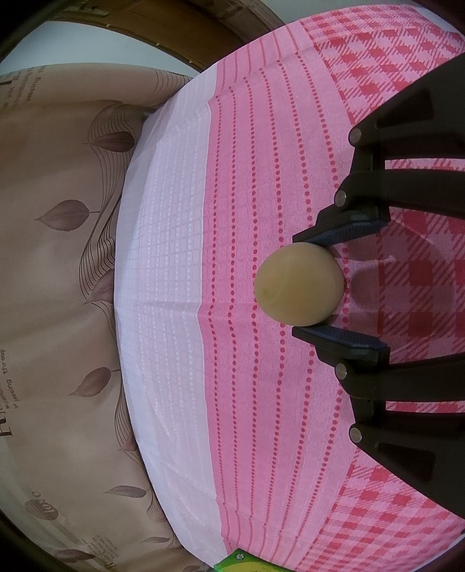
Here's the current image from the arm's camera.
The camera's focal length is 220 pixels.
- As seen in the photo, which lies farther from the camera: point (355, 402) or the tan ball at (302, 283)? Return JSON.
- {"value": "tan ball at (302, 283)"}
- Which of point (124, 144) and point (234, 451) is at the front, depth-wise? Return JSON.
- {"value": "point (234, 451)"}
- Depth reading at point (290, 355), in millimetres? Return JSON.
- {"value_mm": 132}
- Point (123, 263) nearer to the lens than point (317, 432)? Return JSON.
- {"value": false}
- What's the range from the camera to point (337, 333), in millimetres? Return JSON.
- {"value_mm": 88}
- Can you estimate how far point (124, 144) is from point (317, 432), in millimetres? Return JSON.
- {"value_mm": 483}
